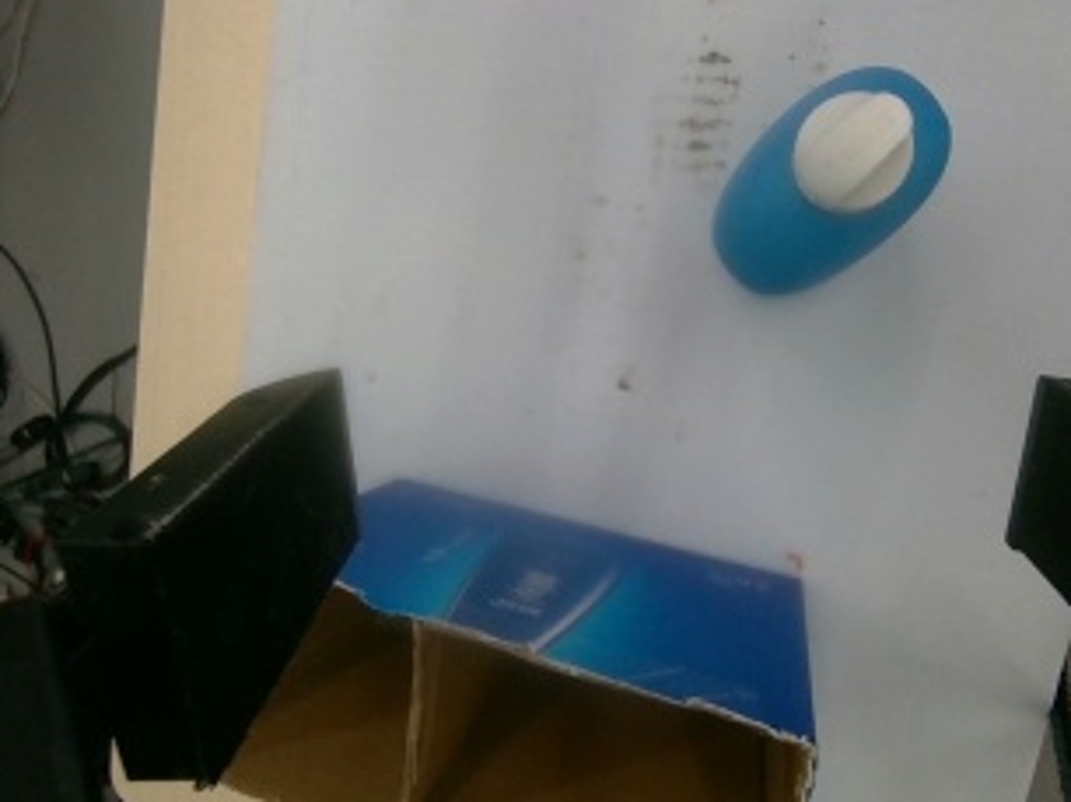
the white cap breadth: 3.1 cm
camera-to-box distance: 28.2 cm
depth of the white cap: 20.7 cm
